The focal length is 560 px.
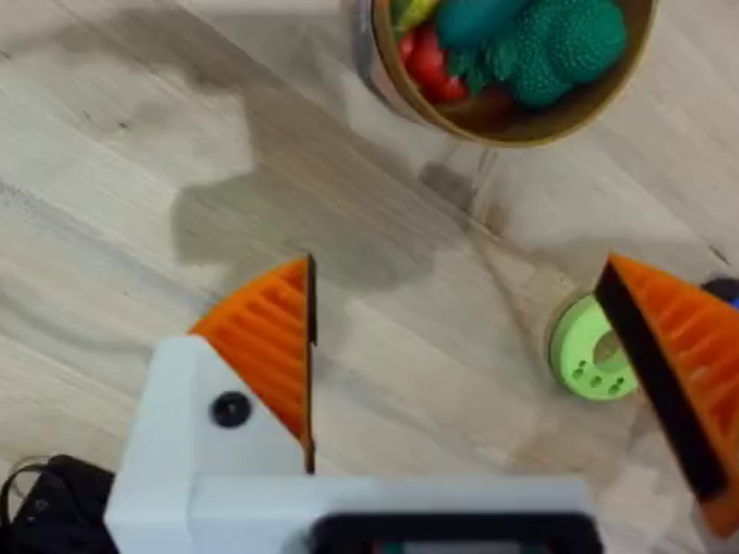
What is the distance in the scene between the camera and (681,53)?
1.352 ft

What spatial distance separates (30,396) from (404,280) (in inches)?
10.05

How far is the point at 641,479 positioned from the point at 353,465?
0.848 feet

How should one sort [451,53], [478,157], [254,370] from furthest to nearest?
[478,157] > [451,53] > [254,370]

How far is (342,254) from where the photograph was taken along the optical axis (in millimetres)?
375

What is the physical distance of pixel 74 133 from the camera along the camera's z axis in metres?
0.311

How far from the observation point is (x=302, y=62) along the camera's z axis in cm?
33.7

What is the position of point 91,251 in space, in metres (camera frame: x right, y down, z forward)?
(-0.169, -0.016, 0.330)

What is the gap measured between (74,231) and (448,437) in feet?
0.986

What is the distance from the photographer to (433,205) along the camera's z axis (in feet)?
1.271

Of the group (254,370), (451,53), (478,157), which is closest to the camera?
(254,370)

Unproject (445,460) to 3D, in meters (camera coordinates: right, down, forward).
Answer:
(0.058, 0.142, 0.437)

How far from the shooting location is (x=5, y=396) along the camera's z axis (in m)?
0.335

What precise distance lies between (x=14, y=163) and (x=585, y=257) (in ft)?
1.268

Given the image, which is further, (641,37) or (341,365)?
(341,365)

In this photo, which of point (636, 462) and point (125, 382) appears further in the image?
point (636, 462)

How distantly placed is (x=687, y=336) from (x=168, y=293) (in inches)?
11.49

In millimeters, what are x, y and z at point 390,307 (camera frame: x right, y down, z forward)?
(14, 21, 394)

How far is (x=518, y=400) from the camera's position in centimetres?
44.2

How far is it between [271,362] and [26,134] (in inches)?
10.54

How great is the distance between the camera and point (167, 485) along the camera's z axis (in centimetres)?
9.3

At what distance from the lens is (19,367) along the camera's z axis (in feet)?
1.094

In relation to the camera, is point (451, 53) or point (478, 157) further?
point (478, 157)
